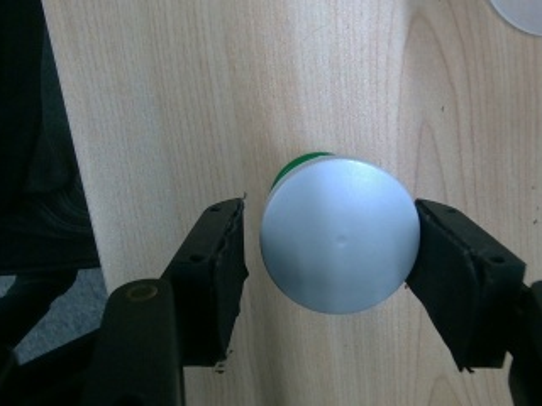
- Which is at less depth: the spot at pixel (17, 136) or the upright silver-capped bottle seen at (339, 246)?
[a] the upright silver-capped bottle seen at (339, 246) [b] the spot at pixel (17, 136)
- [a] the upright silver-capped bottle seen at (339, 246)
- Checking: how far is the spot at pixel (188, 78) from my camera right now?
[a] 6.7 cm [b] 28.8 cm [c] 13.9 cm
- [c] 13.9 cm
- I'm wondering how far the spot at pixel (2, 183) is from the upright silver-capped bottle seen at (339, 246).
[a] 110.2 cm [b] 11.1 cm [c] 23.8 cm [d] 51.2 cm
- [c] 23.8 cm
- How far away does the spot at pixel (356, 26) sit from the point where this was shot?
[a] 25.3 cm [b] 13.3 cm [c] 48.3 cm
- [b] 13.3 cm
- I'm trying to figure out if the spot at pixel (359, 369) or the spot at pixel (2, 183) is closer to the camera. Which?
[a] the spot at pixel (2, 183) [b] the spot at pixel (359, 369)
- [b] the spot at pixel (359, 369)
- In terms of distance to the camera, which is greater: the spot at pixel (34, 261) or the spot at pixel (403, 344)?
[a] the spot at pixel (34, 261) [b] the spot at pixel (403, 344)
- [a] the spot at pixel (34, 261)
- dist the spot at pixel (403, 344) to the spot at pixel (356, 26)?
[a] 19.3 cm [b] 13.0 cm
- [b] 13.0 cm
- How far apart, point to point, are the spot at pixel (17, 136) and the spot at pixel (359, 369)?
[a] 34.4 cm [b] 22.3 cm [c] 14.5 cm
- [b] 22.3 cm
